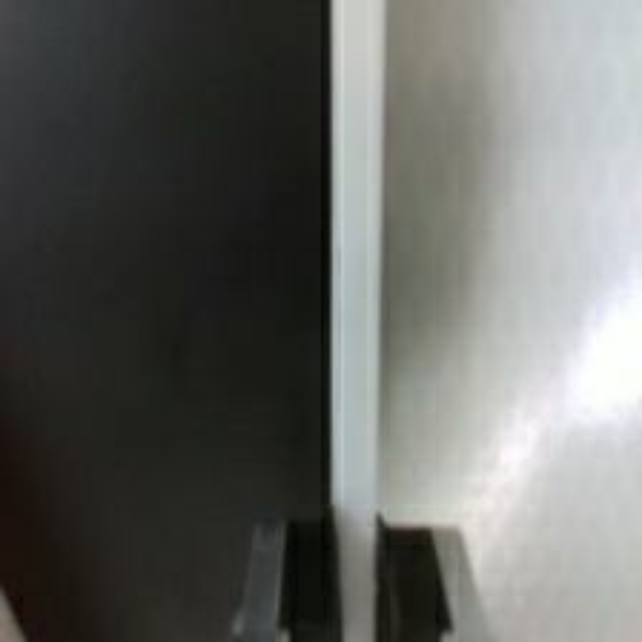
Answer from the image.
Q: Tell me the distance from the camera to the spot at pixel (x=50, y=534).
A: About 11.6 centimetres.
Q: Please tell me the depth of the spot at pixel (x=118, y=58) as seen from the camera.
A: The depth is 10.1 centimetres.
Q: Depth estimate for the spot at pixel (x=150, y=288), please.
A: Close to 10.9 centimetres.
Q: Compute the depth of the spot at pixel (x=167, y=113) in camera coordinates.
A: I'd estimate 10.3 centimetres.
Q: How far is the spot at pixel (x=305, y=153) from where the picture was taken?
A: Close to 10.5 centimetres.
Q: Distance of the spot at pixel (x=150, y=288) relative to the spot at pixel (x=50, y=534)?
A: Best guess: 4.6 centimetres.
